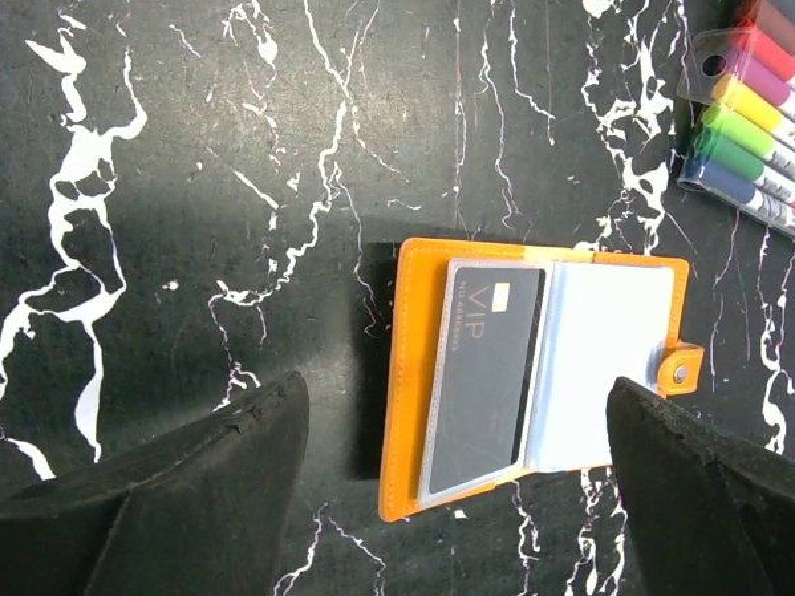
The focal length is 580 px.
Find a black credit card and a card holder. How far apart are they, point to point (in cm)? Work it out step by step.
Black credit card: pixel (485, 367), depth ≈ 21.8 cm
Card holder: pixel (609, 295), depth ≈ 25.2 cm
Offset in the image plane ≈ 6.3 cm
Depth offset = 25.2 − 21.8 = 3.4 cm
Distance = √(offset in the image plane² + depth offset²) = √(6.3² + 3.4²) = 7.2 cm
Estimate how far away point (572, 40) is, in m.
0.231
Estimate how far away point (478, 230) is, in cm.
23.0
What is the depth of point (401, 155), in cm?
21.0
